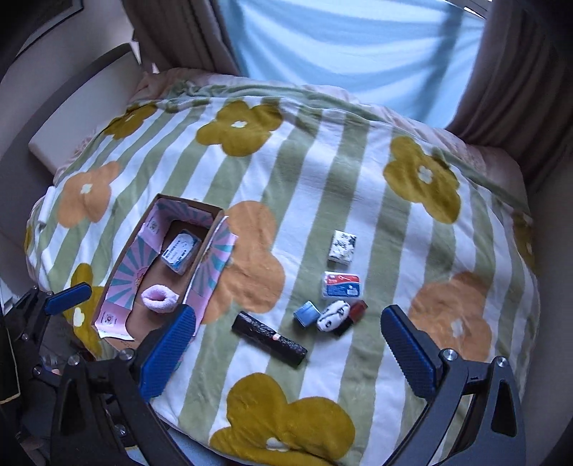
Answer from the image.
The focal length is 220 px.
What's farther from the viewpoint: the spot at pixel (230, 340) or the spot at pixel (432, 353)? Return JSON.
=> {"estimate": "spot at pixel (230, 340)"}
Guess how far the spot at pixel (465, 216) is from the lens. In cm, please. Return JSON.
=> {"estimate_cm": 43.3}
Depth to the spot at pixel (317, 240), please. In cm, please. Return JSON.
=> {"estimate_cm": 47.1}
